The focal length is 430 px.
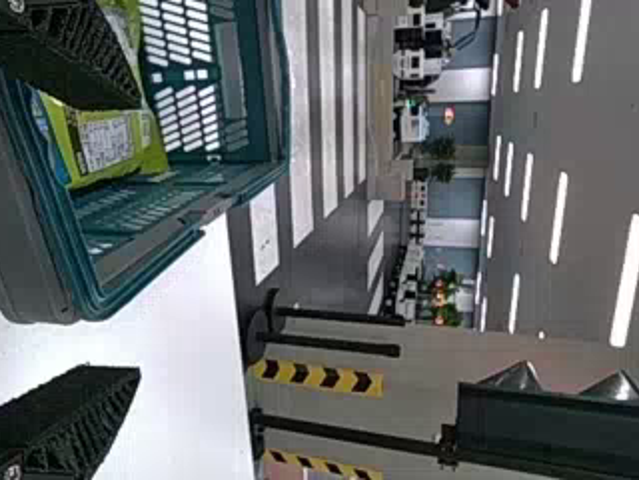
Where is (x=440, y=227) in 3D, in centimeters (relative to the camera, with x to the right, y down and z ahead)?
(399.8, -43.4, 1454.5)

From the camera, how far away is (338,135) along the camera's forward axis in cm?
458.0

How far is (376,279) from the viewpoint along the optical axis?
26.827 ft

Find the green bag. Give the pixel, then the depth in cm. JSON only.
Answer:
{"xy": [104, 141], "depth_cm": 32.1}

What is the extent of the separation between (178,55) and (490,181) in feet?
44.887

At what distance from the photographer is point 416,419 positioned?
249.0 centimetres

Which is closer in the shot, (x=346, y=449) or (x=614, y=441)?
(x=614, y=441)

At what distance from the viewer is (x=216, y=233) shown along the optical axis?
0.627 m

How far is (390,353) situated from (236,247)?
1036 mm

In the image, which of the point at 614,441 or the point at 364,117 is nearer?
the point at 614,441

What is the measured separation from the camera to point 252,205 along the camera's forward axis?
8.457ft

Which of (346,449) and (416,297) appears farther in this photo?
(416,297)

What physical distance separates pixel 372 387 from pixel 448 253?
12.743m

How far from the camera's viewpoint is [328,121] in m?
4.184

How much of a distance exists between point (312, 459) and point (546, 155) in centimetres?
611.6

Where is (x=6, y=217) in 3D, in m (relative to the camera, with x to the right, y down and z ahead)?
(-0.126, -0.009, 0.168)

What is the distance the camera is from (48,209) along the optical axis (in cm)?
16.7

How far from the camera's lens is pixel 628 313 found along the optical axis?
12.250ft
